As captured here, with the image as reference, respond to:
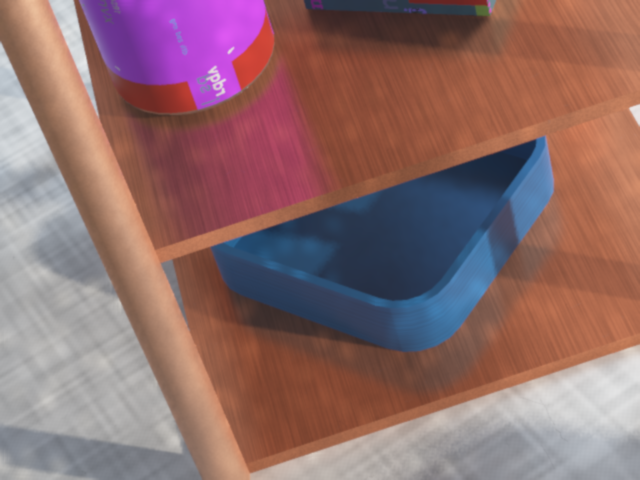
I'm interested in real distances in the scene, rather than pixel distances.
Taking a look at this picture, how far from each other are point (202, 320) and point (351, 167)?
0.627 ft

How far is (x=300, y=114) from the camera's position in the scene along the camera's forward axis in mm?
730

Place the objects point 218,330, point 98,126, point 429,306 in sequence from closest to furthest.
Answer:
point 98,126 < point 429,306 < point 218,330

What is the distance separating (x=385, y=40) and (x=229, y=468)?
8.03 inches

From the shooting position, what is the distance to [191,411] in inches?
29.41

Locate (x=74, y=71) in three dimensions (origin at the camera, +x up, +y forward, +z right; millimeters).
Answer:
(60, 620, -88)

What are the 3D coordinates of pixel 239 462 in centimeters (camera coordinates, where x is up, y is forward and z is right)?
(-10.1, 78.5, -3.7)

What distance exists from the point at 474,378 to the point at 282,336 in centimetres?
10.2

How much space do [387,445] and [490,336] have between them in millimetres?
73

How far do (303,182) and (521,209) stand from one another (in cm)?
17.7

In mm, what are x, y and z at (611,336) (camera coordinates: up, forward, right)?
(-45, 799, 135)

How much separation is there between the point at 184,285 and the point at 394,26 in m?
0.200

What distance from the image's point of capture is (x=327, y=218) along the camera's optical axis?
2.918ft

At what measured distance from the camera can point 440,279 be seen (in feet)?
2.766

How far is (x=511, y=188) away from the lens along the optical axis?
2.736 feet

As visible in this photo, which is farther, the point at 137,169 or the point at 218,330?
the point at 218,330

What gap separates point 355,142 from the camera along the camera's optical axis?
0.710 meters

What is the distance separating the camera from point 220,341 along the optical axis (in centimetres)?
85.1

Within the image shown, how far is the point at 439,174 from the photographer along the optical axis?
0.893m

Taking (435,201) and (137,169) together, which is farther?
(435,201)

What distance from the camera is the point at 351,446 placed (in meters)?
0.799

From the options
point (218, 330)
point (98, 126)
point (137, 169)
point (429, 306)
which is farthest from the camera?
point (218, 330)

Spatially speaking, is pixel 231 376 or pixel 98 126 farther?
pixel 231 376
